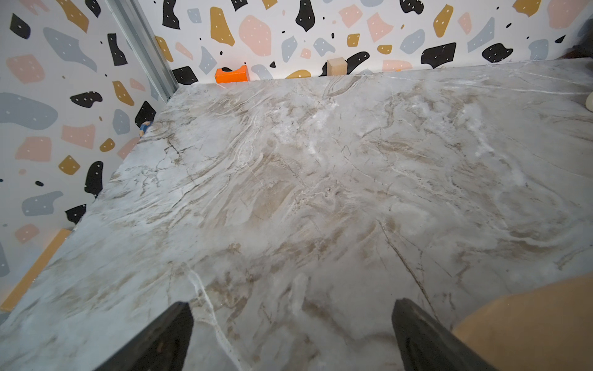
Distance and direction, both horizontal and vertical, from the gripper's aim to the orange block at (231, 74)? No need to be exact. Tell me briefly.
Roughly 115 millimeters left and 97 millimeters up.
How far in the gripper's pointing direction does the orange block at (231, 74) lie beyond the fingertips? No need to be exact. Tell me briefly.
Something like 376 millimeters.
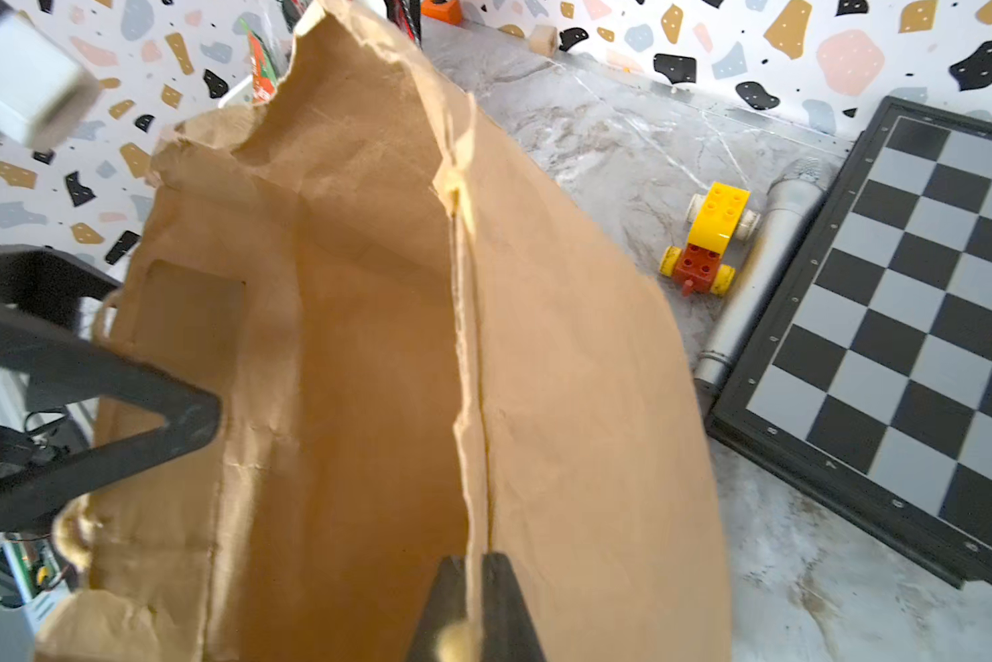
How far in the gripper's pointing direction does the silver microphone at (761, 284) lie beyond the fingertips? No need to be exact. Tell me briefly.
Something like 300 millimeters.
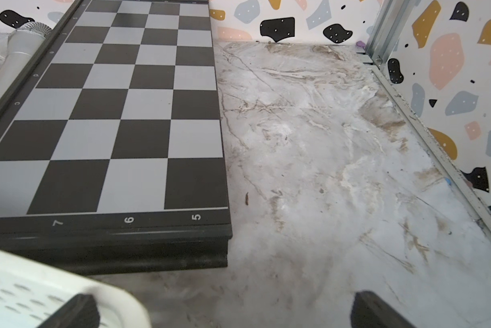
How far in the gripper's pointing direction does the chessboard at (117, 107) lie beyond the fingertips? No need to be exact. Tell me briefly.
Something like 153 millimeters.
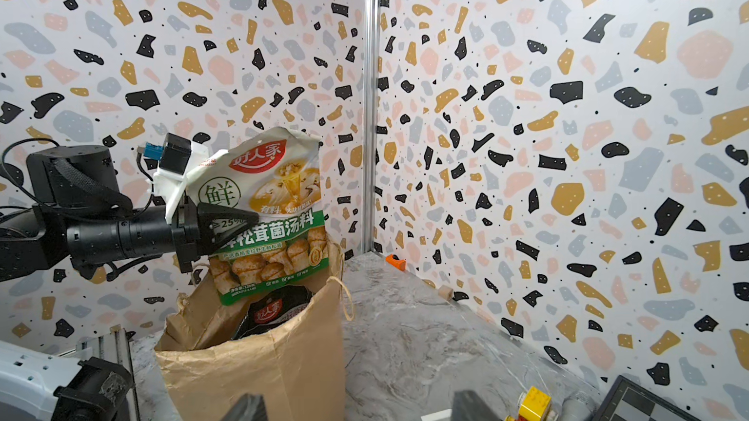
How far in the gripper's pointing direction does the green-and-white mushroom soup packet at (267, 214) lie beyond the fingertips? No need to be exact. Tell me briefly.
Something like 335 millimeters.
